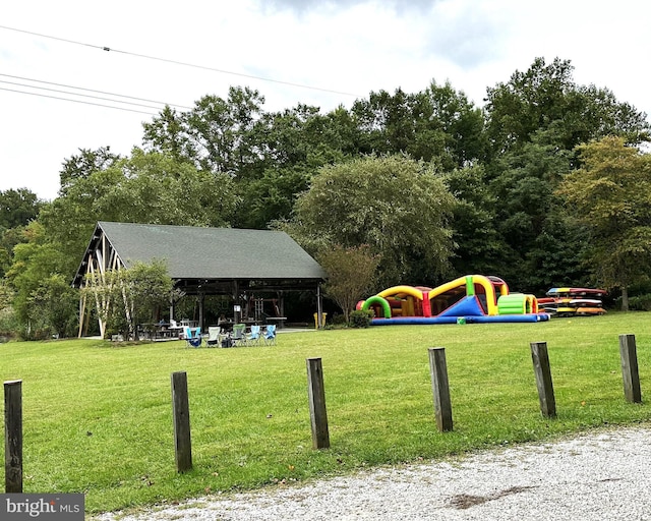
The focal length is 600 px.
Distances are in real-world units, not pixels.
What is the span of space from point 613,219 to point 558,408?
980 inches

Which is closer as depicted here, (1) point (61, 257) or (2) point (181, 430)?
(2) point (181, 430)

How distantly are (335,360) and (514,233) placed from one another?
2763 cm

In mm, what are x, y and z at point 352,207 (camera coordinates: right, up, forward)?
(1435, 2844, 31750)

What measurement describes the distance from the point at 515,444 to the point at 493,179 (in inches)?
1337

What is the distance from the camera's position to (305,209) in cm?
3309

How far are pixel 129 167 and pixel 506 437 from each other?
1443 inches

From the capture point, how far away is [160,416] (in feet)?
24.1

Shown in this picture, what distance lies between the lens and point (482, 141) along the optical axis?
43875mm

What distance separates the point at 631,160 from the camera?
28.8 meters

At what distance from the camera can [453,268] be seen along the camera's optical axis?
35.0 meters

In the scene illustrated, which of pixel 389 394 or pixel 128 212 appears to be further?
pixel 128 212

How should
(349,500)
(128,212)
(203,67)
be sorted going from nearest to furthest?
(349,500) → (203,67) → (128,212)

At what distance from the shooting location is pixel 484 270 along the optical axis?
116 feet

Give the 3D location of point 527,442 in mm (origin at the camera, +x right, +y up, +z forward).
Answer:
(1873, -1684, 5531)

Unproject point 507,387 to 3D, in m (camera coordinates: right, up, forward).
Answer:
(2.50, -1.74, 8.20)

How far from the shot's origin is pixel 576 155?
3759 cm

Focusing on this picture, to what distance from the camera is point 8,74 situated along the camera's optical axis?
14.4 meters

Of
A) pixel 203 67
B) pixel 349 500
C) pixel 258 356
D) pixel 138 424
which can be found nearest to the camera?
pixel 349 500

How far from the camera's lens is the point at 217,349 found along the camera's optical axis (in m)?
17.0

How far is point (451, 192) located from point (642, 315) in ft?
46.8

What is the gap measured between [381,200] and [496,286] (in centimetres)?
828
